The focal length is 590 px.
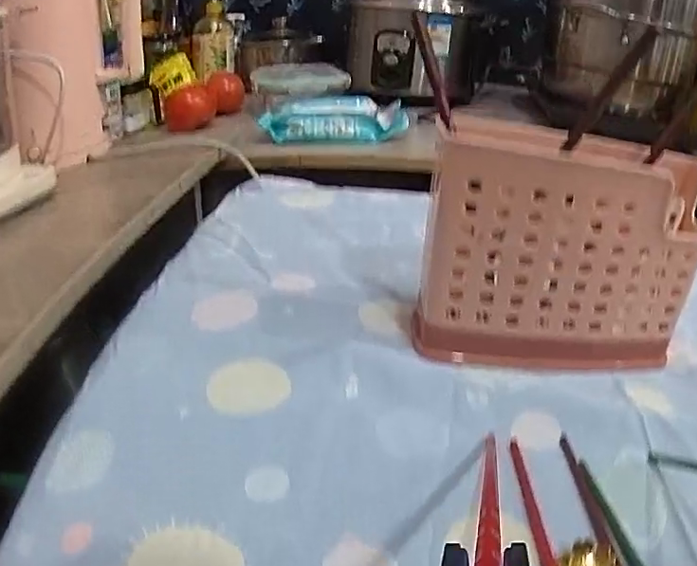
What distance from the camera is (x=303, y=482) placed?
0.285 metres

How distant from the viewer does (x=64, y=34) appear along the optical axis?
1.960 ft

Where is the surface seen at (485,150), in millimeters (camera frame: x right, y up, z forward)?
(71, 75, 310)

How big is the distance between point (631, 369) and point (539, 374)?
0.070 m

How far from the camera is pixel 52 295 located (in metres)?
0.380

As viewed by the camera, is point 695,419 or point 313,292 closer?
point 695,419

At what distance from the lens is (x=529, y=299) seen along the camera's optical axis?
0.348m

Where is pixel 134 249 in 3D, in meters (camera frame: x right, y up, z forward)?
(-0.199, 0.038, 0.518)

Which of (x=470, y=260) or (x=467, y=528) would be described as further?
(x=470, y=260)

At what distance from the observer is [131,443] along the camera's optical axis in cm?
31.1

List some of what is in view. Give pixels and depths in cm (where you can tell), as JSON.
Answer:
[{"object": "red chopstick", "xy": [486, 542]}, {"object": "pink perforated utensil basket", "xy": [560, 258], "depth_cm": 33.4}, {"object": "maroon chopstick", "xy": [603, 539], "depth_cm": 24.2}]

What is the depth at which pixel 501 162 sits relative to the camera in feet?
1.024

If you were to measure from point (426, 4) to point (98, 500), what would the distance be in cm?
89.4

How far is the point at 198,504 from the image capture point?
0.272m

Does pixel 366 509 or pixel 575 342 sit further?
pixel 575 342

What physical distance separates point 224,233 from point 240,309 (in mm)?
145

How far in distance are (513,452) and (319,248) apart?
272 mm

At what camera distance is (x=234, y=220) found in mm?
573
